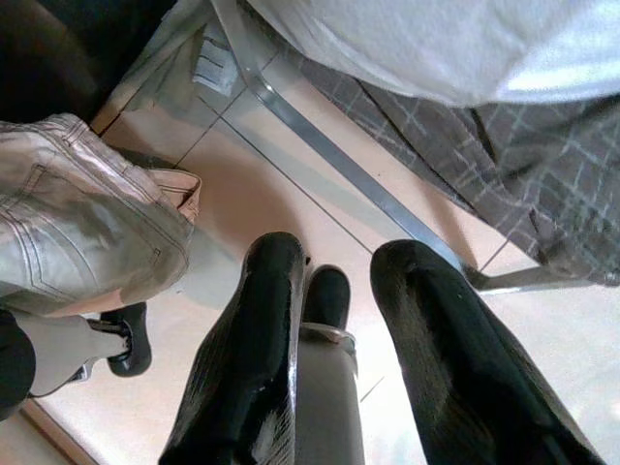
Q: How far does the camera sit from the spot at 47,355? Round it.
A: The camera is 15 inches from the spot at 47,355.
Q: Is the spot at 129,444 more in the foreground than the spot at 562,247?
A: no
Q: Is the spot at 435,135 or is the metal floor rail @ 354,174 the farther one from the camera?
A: the metal floor rail @ 354,174
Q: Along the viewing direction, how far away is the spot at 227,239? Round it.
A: Looks like 26 inches.
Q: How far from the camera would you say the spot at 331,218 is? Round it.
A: 26 inches, roughly.
